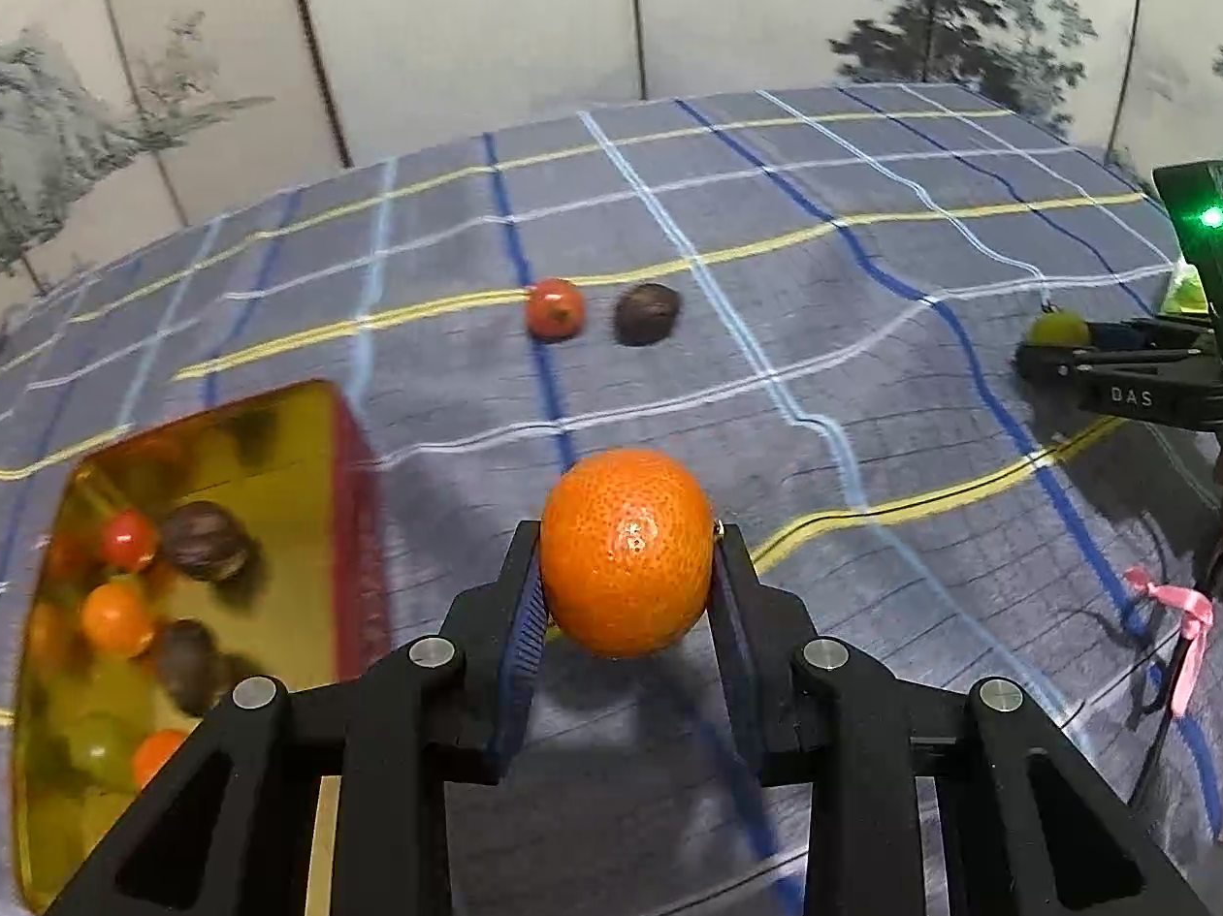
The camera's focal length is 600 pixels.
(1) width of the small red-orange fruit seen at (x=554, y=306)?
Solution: 3.3 cm.
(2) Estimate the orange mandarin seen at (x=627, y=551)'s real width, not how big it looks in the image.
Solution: 3.2 cm.
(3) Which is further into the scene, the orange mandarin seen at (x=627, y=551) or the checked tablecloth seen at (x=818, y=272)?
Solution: The checked tablecloth.
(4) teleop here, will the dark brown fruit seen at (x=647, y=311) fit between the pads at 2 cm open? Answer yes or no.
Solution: No.
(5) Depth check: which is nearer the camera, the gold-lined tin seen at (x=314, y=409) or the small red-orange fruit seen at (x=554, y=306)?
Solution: The gold-lined tin.
